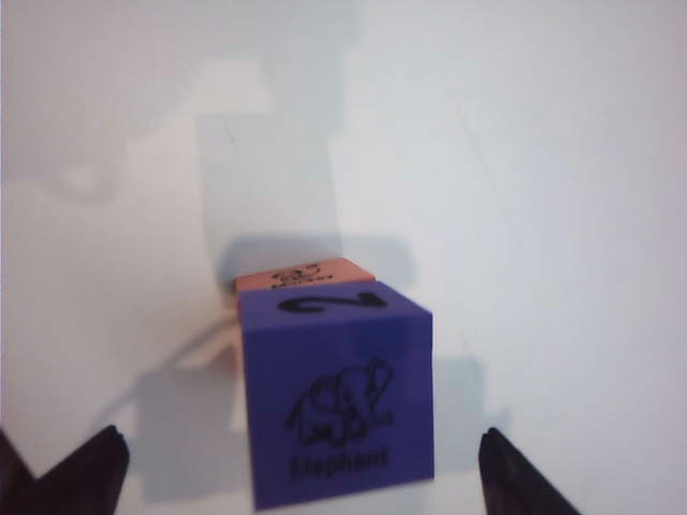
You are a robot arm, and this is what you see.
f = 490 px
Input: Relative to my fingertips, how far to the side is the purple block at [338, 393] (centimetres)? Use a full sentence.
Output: The lateral offset of the purple block at [338, 393] from the gripper fingertips is 0.6 cm right.
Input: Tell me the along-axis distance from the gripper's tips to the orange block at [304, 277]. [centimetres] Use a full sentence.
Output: In the pointing direction, the distance still to close between the jaws and the orange block at [304, 277] is 9.4 cm.
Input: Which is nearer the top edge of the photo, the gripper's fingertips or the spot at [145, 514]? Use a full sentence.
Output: The gripper's fingertips are nearer the top of the photo than the spot at [145, 514].
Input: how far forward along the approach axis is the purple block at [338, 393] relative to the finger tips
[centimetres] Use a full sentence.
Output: Looking down the gripper's axis, the fingertips are behind the purple block at [338, 393] by 2.6 cm.
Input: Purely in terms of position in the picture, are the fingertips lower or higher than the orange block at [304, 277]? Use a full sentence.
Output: In the picture, the fingertips appear lower than the orange block at [304, 277].
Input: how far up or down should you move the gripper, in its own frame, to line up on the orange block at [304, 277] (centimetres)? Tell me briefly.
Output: You'd move 2.4 cm down.
